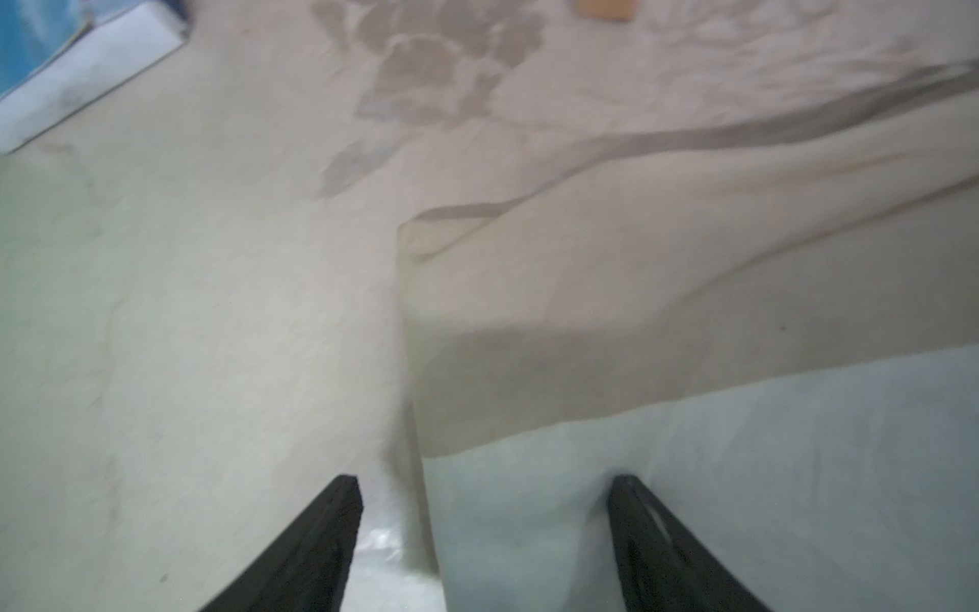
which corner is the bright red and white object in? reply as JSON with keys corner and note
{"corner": "top left", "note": "the object there is blue and white, not red and white"}
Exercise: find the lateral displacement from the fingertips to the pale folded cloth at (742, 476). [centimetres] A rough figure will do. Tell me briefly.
Roughly 7cm to the right.
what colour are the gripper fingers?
Black or very dark grey
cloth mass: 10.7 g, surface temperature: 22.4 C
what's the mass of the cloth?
The cloth's mass is 10.7 g.
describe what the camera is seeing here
A blurry close view of a two-tone beige and pale grey-blue cloth lying on a light, stained surface, with two dark gripper fingers at the bottom edge and part of a blue and white object in the top left corner.
